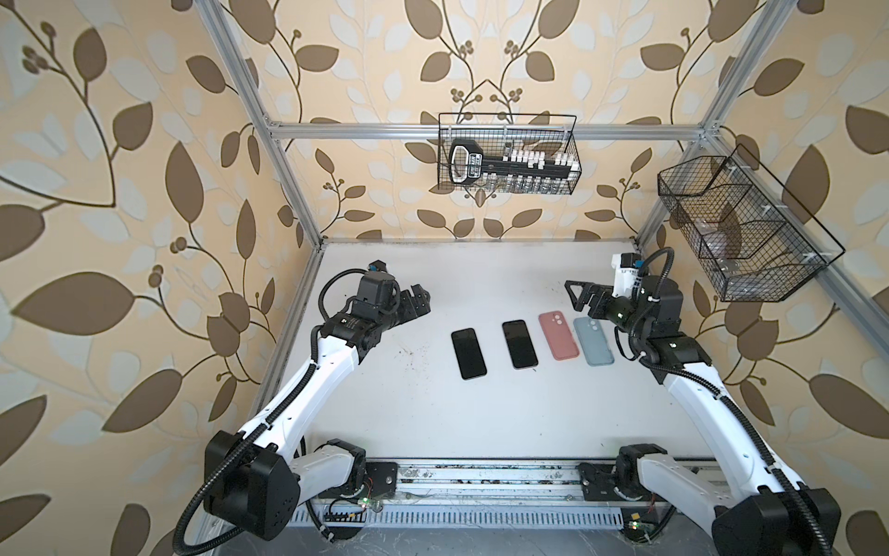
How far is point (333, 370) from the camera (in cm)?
50.3
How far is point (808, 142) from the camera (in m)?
0.67
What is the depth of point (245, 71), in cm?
83.2
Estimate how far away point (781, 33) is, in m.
0.74
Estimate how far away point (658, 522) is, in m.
0.70
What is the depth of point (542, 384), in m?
0.90
